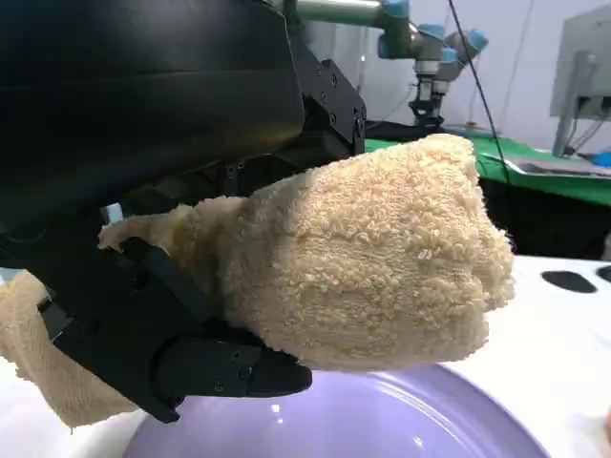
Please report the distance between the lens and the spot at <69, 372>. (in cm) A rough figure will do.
The depth of the spot at <69, 372> is 11 cm.
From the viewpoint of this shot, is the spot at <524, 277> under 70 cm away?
yes
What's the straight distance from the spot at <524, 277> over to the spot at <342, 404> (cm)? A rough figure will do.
The spot at <342, 404> lies at a distance from the spot at <524, 277> of about 33 cm.
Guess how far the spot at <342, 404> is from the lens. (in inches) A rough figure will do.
The spot at <342, 404> appears at a camera distance of 9 in.
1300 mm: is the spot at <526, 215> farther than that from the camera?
no
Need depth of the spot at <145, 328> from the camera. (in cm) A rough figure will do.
Relative to the camera, the spot at <145, 328> sits at a depth of 9 cm.
